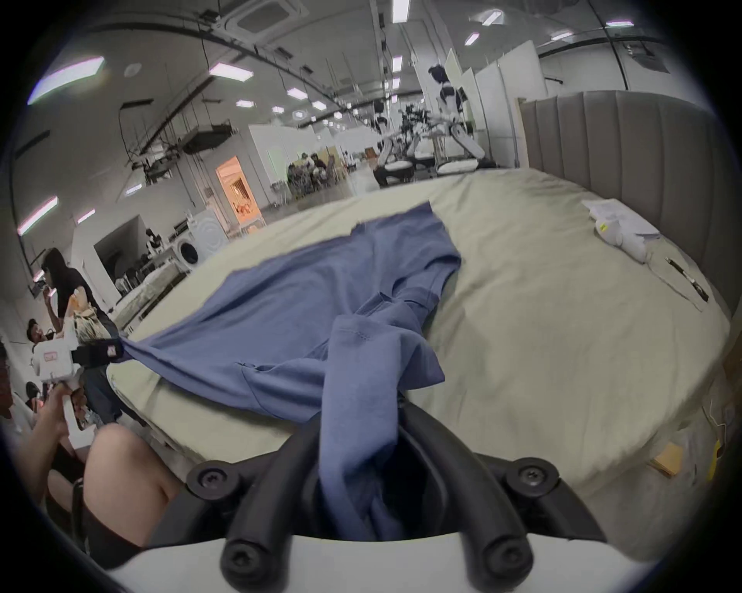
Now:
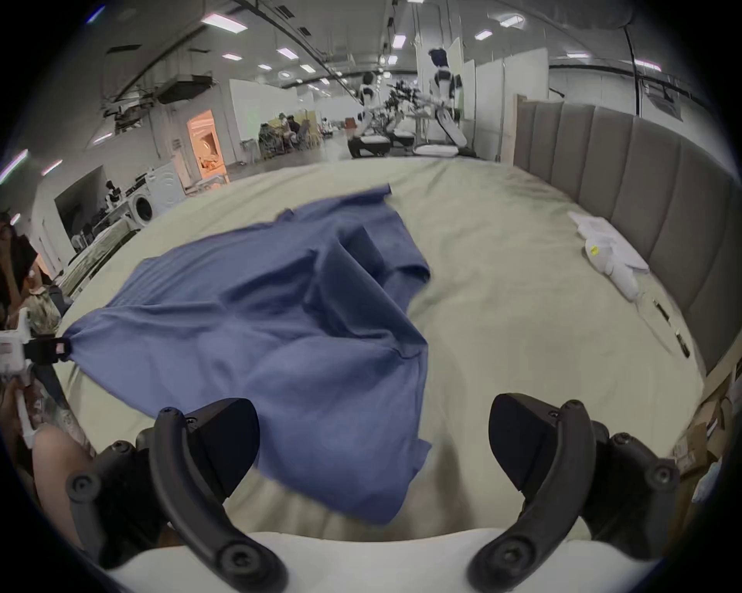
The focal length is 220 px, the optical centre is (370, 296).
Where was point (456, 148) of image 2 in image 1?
[475, 161]
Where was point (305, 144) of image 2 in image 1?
[332, 180]
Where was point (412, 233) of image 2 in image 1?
[453, 241]
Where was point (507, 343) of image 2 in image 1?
[537, 304]
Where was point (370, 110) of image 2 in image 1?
[388, 137]
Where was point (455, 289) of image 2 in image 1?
[493, 275]
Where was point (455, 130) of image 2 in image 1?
[471, 143]
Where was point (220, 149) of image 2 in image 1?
[251, 194]
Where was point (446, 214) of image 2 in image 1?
[477, 223]
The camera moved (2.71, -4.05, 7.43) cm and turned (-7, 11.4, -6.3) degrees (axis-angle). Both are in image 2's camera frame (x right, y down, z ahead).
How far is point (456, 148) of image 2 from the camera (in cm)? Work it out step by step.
In image 1: (475, 161)
Lens distortion: too large to triangulate
Depth ≈ 193.1 cm
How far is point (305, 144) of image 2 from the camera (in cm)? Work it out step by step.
In image 1: (332, 180)
Lens distortion: too large to triangulate
Depth ≈ 567.0 cm
